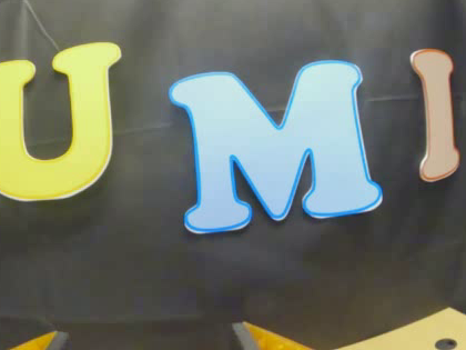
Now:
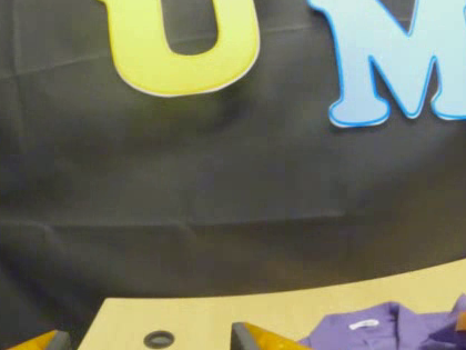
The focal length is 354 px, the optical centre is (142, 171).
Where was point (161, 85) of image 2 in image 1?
[18, 189]
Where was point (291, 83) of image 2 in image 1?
[150, 186]
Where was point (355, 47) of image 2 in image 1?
[216, 146]
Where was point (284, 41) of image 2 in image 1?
[144, 141]
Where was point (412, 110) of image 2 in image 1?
[278, 211]
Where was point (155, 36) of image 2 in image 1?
[15, 137]
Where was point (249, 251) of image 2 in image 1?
[107, 347]
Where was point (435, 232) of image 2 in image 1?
[316, 326]
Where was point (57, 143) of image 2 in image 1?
out of view
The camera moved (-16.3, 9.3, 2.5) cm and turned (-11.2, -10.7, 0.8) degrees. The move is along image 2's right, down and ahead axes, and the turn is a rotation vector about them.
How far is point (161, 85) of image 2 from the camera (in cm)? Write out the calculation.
Match in image 1: (18, 189)
Lens distortion: too large to triangulate
Depth ≈ 71.5 cm
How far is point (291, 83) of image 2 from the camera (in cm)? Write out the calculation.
Match in image 1: (150, 186)
Lens distortion: too large to triangulate
Depth ≈ 63.1 cm
